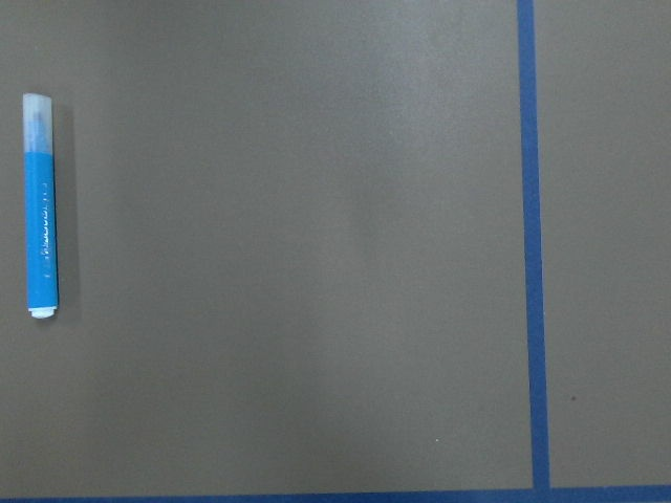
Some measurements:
the surface at (x=94, y=478) depth (inches): 11.4
Distance (the surface at (x=336, y=370), the surface at (x=564, y=395)) (inches): 5.4
depth at the surface at (x=564, y=395) (inches): 11.4
the surface at (x=597, y=328) depth estimate (inches): 11.4
the surface at (x=231, y=48)–the surface at (x=109, y=298) distance (inches): 6.7
3D dist the surface at (x=536, y=406) to the surface at (x=94, y=478) (inches): 10.6
